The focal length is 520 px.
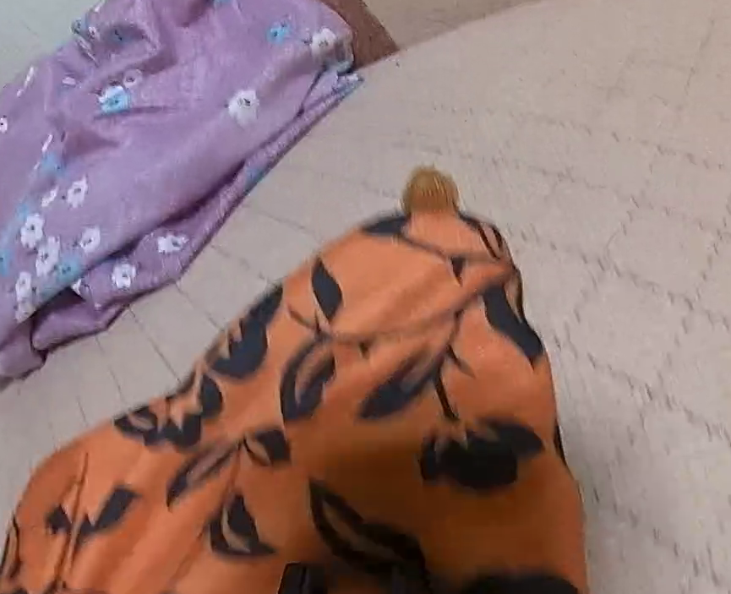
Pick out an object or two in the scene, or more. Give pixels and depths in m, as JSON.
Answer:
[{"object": "crumpled purple flowered garment", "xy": [136, 166], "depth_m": 0.324}, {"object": "orange garment", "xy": [338, 420], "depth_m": 0.122}]

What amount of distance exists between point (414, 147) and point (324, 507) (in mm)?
208

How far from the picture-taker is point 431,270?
0.134 metres

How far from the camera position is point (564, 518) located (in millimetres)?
94

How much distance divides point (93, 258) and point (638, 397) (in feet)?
1.070

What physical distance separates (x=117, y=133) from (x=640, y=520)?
387 mm

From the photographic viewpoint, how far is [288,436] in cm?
12.8

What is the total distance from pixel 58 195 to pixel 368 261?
29.5 cm

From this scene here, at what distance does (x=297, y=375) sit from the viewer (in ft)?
0.446

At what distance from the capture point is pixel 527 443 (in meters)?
0.104

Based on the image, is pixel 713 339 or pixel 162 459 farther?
pixel 162 459

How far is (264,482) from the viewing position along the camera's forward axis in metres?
0.126

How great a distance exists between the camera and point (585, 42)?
0.866 feet

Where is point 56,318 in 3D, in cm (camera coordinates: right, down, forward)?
(-23.5, 0.4, 34.9)

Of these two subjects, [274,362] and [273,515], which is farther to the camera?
[274,362]

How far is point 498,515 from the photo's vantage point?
0.313 ft

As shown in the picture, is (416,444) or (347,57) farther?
(347,57)

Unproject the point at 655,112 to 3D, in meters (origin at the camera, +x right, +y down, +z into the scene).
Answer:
(0.128, -0.092, 0.200)
